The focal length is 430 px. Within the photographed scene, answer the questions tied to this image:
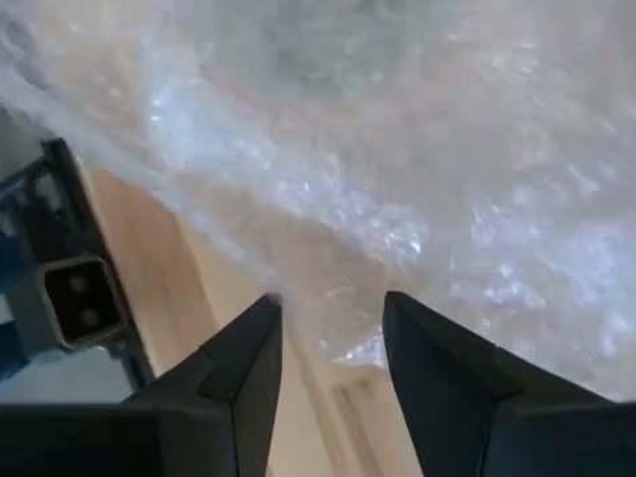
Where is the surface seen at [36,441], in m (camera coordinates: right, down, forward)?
(-0.023, 0.016, 0.033)

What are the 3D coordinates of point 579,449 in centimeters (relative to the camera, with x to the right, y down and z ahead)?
(2.7, 2.2, 4.5)

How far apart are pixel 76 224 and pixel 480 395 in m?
0.249

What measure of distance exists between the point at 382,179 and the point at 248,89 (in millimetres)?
82

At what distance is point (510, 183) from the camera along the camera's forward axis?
0.197m

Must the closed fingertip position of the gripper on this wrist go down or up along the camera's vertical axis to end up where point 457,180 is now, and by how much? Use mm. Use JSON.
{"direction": "up", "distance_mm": 46}

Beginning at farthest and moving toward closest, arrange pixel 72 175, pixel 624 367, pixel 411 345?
pixel 72 175, pixel 624 367, pixel 411 345

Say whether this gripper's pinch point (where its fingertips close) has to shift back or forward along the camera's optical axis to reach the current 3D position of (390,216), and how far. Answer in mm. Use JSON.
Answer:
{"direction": "forward", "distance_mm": 99}

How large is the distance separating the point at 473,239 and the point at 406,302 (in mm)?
118

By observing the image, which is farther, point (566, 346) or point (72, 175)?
point (72, 175)

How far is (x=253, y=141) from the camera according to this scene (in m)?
0.218

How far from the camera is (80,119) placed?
0.240 meters

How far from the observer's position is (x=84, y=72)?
237 millimetres

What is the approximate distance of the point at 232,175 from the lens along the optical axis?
0.734ft

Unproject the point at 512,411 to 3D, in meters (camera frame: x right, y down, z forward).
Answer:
(0.025, 0.023, 0.057)

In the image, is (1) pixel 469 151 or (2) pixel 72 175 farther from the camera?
(2) pixel 72 175

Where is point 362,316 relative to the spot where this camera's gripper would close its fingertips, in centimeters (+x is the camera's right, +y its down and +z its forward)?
(1.7, 2.0, 10.6)

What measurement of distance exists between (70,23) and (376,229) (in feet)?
0.682

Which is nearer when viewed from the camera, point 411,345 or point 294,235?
point 411,345

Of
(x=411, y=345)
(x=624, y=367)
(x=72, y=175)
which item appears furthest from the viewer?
(x=72, y=175)

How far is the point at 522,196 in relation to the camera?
197 millimetres

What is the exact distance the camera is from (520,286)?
0.658 ft

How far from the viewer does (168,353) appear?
0.243 m

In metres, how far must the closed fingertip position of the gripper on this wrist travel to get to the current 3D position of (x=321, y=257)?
0.110

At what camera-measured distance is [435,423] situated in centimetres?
7.8

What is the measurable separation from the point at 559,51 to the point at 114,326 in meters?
0.251

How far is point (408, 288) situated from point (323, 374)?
0.063 m
